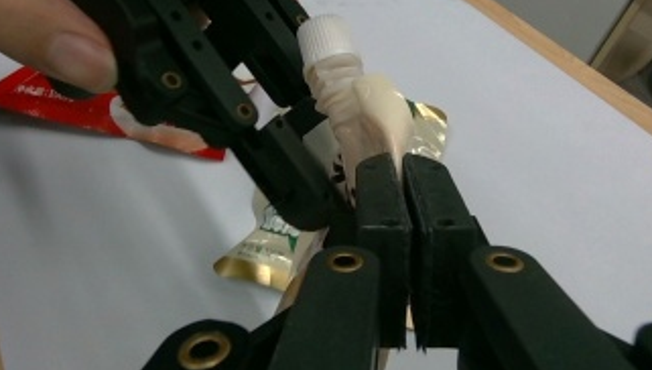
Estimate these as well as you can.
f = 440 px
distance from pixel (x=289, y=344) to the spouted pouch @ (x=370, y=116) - 7 centimetres.
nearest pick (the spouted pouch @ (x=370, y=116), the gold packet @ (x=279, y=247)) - The spouted pouch.
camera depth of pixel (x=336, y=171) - 15 centimetres.
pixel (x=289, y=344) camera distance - 6 centimetres.
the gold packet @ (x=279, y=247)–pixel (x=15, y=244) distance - 14 centimetres.
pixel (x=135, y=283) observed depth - 24 centimetres.
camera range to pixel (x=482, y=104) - 38 centimetres.
